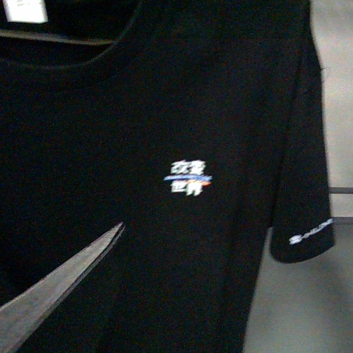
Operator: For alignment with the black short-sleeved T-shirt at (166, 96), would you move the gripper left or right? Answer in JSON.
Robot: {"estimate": "left"}
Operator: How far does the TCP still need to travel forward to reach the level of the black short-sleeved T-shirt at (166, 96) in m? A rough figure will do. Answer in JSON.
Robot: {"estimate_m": 0.17}
